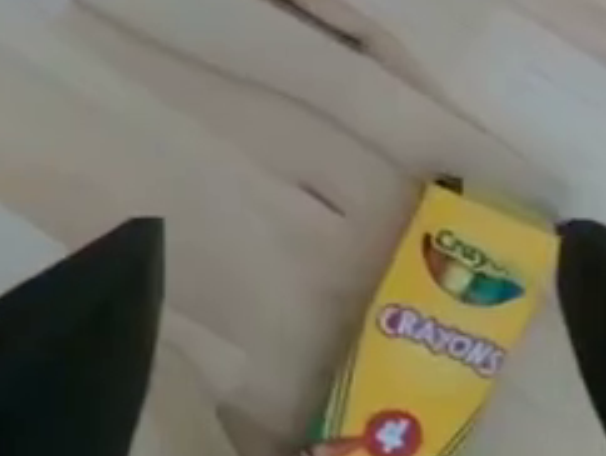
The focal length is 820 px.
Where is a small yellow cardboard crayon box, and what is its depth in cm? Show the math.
Pixel: (467, 284)
Opposite edges: (356, 344), (482, 405)
Size in the image = sqrt((482 - 356)^2 + (405 - 344)^2) = 140 px
True size: about 3.4 cm
Distance from the camera = focal length * true size / size in the image = 820 * 3.4 / 140 = 19.9 cm
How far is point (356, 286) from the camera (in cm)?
20.4
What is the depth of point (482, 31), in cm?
19.2
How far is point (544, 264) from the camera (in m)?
0.190
